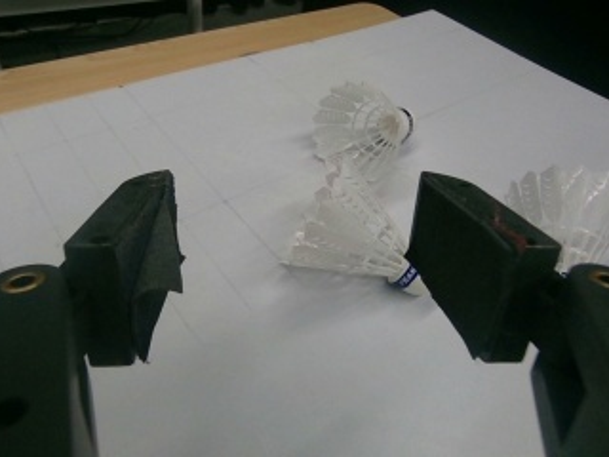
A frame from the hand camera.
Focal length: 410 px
Input: Find the depth of the surface at (19, 294). (Unit: inches) Reply in plain English.
Output: About 2.5 inches.
Input: Find the depth of the surface at (520, 336). (Unit: inches) Reply in plain English.
Output: About 3.3 inches.
Input: Find the depth of the surface at (379, 193). (Unit: inches) Reply in plain English.
Output: About 10.9 inches.
Input: Find the depth of the surface at (52, 198). (Unit: inches) Reply in plain English.
Output: About 8.9 inches.
Input: Find the depth of the surface at (267, 370). (Unit: inches) Reply in plain English.
Output: About 7.2 inches.
Input: Find the depth of the surface at (463, 109). (Unit: inches) Reply in plain English.
Output: About 14.7 inches.
Input: How far off is the surface at (141, 330) from whoever took this picture? (Unit: inches) Reply in plain English.
Output: The surface at (141, 330) sits about 3.3 inches away.
